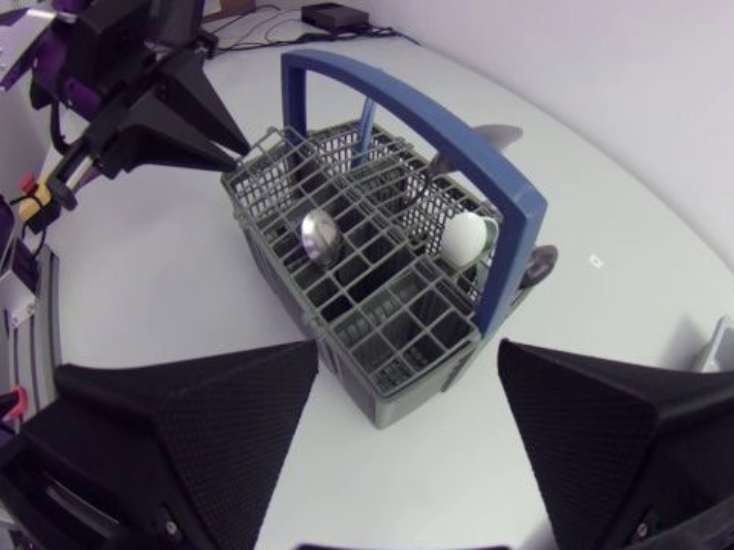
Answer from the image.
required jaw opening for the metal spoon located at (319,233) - 2.3 centimeters.
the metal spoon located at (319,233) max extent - 3.3 centimeters.
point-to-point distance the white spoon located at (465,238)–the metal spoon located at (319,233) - 8.4 centimeters.
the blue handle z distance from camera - 13.6 centimeters.
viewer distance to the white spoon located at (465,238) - 20.3 centimeters.
